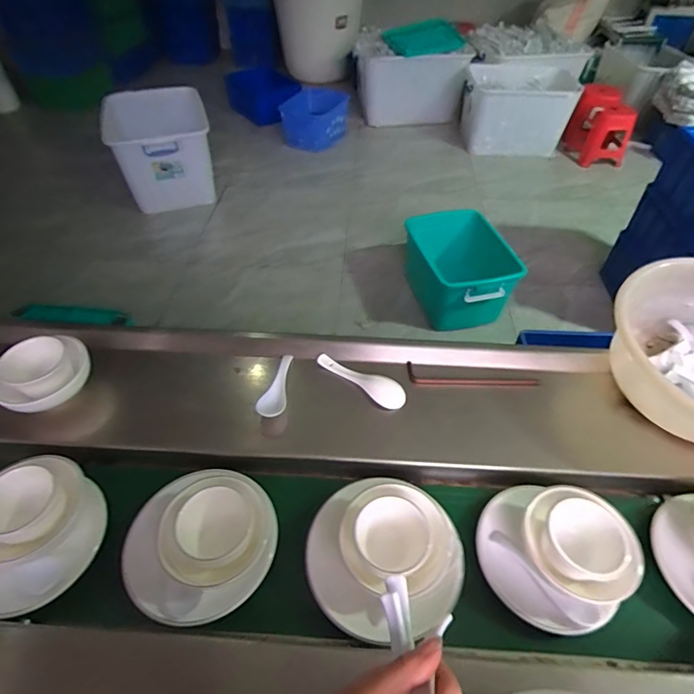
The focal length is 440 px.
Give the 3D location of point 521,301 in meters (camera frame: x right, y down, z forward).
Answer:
(0.812, -0.212, 2.035)

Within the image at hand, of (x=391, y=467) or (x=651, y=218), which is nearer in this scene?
(x=391, y=467)

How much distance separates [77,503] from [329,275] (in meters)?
1.679

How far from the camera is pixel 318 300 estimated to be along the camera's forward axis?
2052mm

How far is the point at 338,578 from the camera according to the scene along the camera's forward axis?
47.2 centimetres

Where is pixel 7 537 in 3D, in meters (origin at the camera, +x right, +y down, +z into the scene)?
(-0.344, 0.193, 0.443)

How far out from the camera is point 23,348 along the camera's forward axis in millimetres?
574

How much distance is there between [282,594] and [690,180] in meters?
1.949

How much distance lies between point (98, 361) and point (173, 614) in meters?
0.363

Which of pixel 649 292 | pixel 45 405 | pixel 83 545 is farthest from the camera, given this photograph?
pixel 649 292

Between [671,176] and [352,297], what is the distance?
1362 millimetres

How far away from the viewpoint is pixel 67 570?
46.4cm

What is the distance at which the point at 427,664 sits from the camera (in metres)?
0.259

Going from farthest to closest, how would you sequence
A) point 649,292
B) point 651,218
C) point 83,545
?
point 651,218, point 649,292, point 83,545

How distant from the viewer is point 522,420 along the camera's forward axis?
0.598m

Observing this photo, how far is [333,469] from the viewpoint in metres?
0.544

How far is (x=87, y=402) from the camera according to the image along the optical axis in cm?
59.1

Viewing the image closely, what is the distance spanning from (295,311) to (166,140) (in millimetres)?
1327

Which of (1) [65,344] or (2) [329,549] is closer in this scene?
(2) [329,549]

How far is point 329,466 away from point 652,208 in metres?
1.942

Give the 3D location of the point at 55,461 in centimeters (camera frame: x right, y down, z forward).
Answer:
(-32.9, 12.9, 49.3)

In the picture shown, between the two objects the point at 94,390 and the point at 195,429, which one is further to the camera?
the point at 94,390

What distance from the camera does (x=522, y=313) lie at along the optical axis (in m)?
2.004
